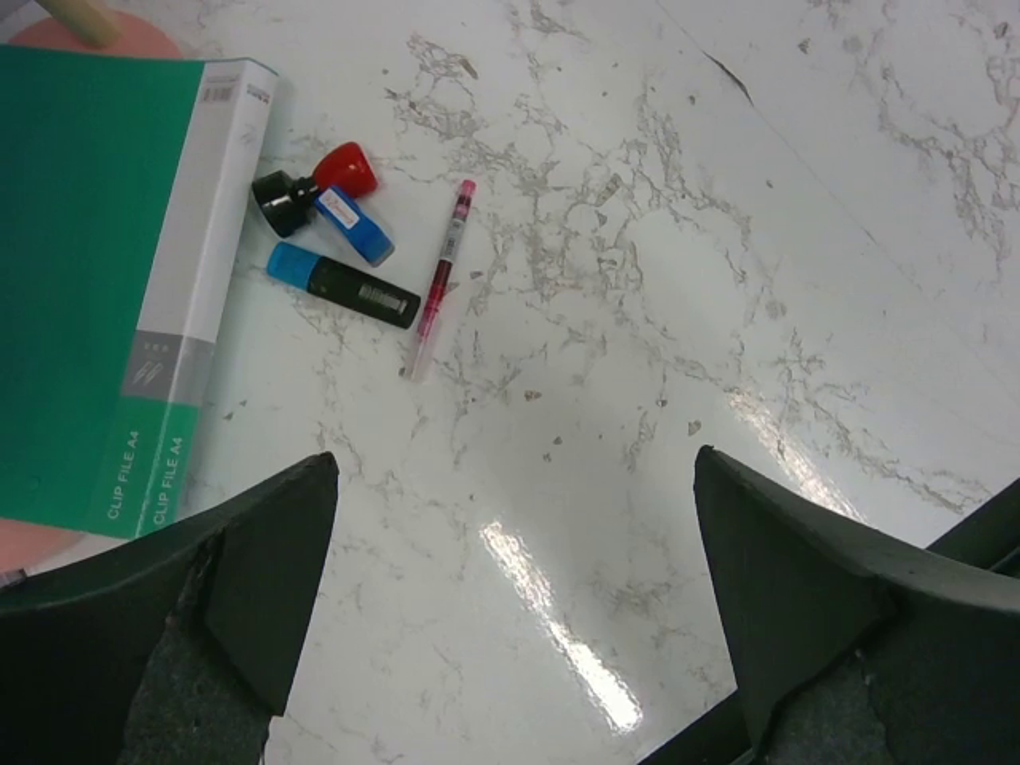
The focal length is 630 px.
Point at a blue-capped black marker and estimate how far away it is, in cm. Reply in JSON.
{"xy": [343, 284], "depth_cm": 41.2}
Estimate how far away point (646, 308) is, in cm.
40.8
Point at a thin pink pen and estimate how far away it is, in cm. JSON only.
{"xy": [442, 274], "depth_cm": 41.4}
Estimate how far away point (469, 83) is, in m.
0.441
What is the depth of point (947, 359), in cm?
38.7
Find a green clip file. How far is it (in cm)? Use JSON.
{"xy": [80, 271], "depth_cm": 40.3}
